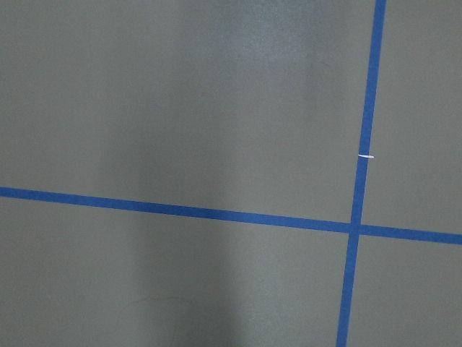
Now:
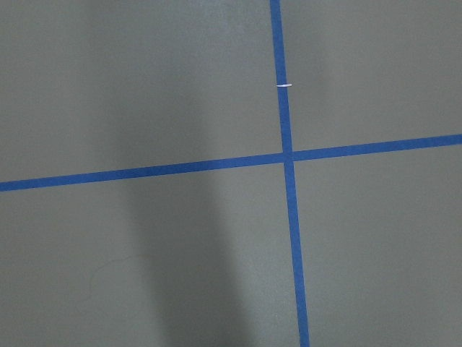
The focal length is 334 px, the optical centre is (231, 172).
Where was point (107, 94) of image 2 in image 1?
[181, 126]
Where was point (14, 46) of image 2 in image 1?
[95, 56]
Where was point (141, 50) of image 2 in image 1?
[226, 90]
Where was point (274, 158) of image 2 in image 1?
[339, 227]
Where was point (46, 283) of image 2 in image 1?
[71, 307]
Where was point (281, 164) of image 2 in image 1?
[346, 235]
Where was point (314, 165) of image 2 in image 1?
[379, 243]
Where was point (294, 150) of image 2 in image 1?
[363, 223]
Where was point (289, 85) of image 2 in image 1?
[371, 157]
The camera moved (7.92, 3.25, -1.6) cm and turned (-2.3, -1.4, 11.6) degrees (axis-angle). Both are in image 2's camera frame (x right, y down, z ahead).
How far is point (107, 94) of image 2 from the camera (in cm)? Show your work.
In image 1: (181, 126)
Lens distortion: small
Corrected for the turn = (181, 126) rotated by (2.3, 1.4, -11.6) degrees = (179, 123)
Shift in x = 179 - 107 = 72 px
Pixels from centre = 179 - 231 = -52 px
Depth = (focal length * move right - pixels from centre * move ahead) / shift = (334 * 7.92 - (-52) * (-1.6)) / 72 = (2645.28 - 83.2) / 72 = 2562.08 / 72 = 35.6 cm
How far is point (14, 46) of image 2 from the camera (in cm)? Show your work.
In image 1: (95, 56)
Lens distortion: small
Corrected for the turn = (95, 56) rotated by (2.3, 1.4, -11.6) degrees = (81, 71)
Shift in x = 81 - 14 = 67 px
Pixels from centre = 81 - 231 = -150 px
Depth = (focal length * move right - pixels from centre * move ahead) / shift = (334 * 7.92 - (-150) * (-1.6)) / 67 = (2645.28 - 240) / 67 = 2405.28 / 67 = 35.9 cm
